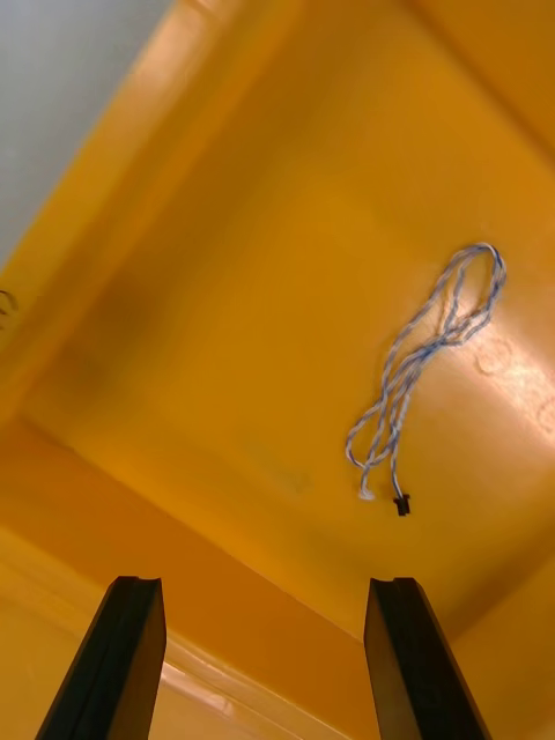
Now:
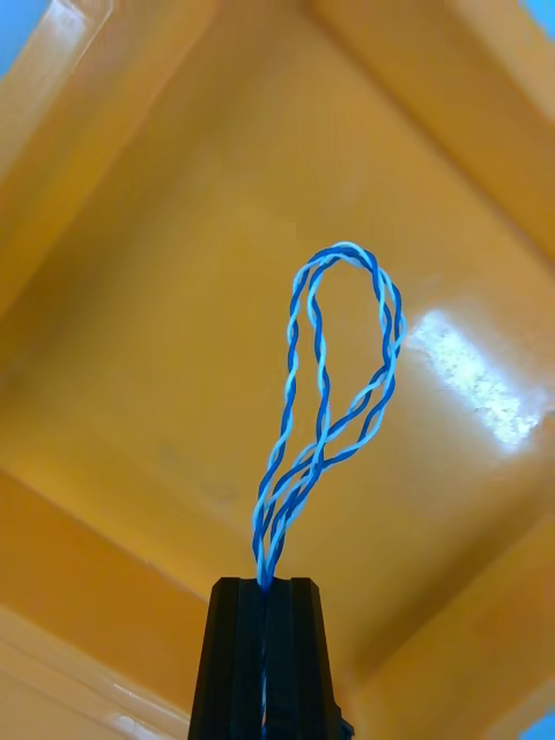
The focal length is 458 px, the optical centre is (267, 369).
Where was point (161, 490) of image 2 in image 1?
[237, 478]
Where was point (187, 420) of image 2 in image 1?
[265, 409]
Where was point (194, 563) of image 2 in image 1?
[268, 548]
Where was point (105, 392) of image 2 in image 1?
[185, 382]
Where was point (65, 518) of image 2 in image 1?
[144, 505]
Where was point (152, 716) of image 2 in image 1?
[242, 694]
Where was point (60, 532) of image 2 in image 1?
[142, 519]
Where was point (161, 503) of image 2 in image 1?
[237, 490]
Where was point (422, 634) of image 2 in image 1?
[490, 617]
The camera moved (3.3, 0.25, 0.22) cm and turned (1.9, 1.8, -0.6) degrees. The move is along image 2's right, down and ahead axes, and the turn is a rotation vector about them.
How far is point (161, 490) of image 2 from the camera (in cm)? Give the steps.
Same point in image 1: (237, 478)
Lens distortion: small
With the camera's turn undone = (237, 478) rotated by (-1.9, -1.8, 0.6) degrees = (221, 494)
Disparity in x = 221 - 161 = 60 px
Pixels from centre = 221 - 267 = -46 px
Depth = (focal length * move right - pixels from centre * move ahead) / disparity = (458 * 3.3 - (-46) * 0.22) / 60 = (1511.4 - (-10.12)) / 60 = 1521.52 / 60 = 25.4 cm
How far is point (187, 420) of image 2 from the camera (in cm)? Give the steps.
Same point in image 1: (265, 409)
Lens distortion: small
With the camera's turn undone = (265, 409) rotated by (-1.9, -1.8, 0.6) degrees = (250, 424)
Disparity in x = 250 - 187 = 63 px
Pixels from centre = 250 - 267 = -17 px
Depth = (focal length * move right - pixels from centre * move ahead) / disparity = (458 * 3.3 - (-17) * 0.22) / 63 = (1511.4 - (-3.74)) / 63 = 1515.14 / 63 = 24.0 cm
